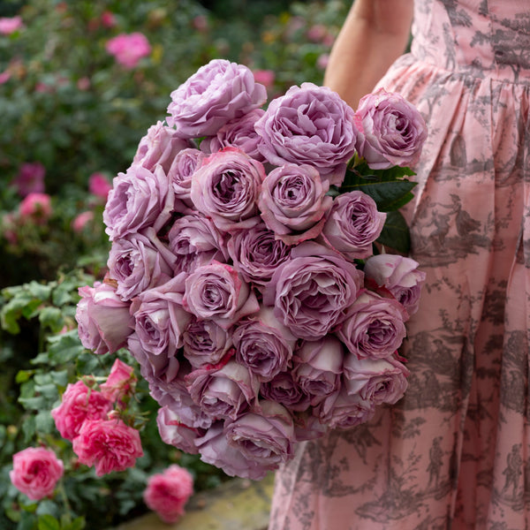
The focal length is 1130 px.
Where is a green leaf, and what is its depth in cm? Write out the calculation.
Pixel: (396, 233)
Edges: (390, 212), (400, 252)
Apparent span = √((400 − 390)² + (252 − 212)²) = 41 px
Actual span ≈ 4.3 cm
Depth = focal length × actual span / apparent span = 1130 × 4.3 / 41 = 118.5 cm
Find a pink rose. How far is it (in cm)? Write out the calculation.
Pixel: (389, 130)
Edges: (374, 92), (402, 165)
Apparent span = √((402 − 374)² + (165 − 92)²) = 78 px
Actual span ≈ 7.7 cm
Depth = focal length × actual span / apparent span = 1130 × 7.7 / 78 = 111.6 cm
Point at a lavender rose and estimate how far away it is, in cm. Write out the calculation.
Pixel: (309, 131)
Edges: (265, 113), (354, 149)
Apparent span = √((354 − 265)² + (149 − 113)²) = 96 px
Actual span ≈ 9.3 cm
Depth = focal length × actual span / apparent span = 1130 × 9.3 / 96 = 109.5 cm
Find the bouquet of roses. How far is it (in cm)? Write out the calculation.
Pixel: (261, 265)
Edges: (229, 473), (292, 88)
Apparent span = √((292 − 229)² + (473 − 88)²) = 390 px
Actual span ≈ 38.1 cm
Depth = focal length × actual span / apparent span = 1130 × 38.1 / 390 = 110.4 cm
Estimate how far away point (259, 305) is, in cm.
109.7
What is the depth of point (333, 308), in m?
1.067
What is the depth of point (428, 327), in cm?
122.4
